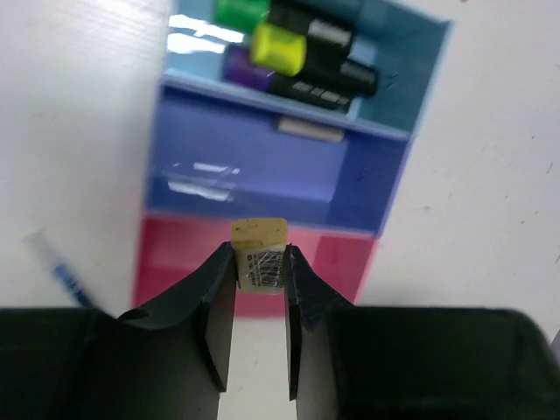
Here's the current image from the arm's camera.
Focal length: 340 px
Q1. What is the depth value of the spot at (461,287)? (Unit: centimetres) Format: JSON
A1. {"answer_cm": 41.3}

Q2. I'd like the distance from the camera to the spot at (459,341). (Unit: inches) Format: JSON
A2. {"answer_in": 1.3}

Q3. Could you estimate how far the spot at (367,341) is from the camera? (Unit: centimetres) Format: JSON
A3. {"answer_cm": 3.3}

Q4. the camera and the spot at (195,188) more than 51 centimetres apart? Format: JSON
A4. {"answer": false}

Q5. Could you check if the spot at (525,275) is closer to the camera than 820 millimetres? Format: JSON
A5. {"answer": true}

